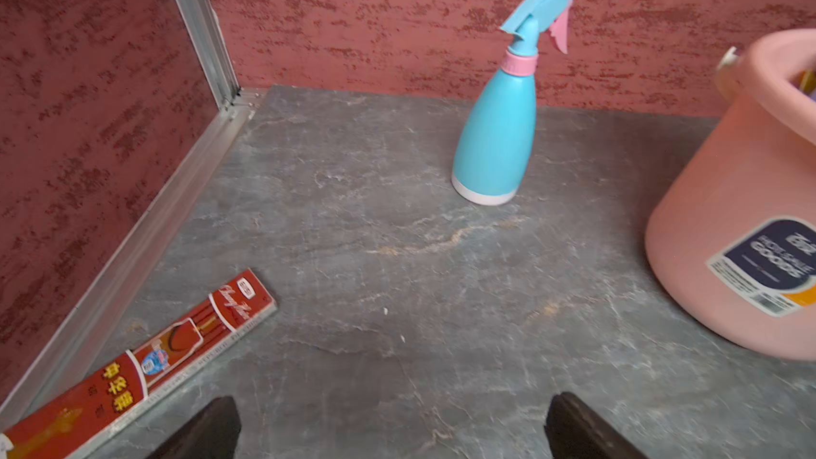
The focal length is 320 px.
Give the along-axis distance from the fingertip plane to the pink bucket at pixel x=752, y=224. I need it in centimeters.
14.3 centimeters
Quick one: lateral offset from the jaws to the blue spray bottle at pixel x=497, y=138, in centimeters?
10.6 centimeters to the right
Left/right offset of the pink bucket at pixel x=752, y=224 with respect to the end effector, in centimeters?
25.6 centimeters to the right
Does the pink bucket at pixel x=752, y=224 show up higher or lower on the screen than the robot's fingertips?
higher
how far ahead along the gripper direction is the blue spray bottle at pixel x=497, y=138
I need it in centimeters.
26.9 centimeters
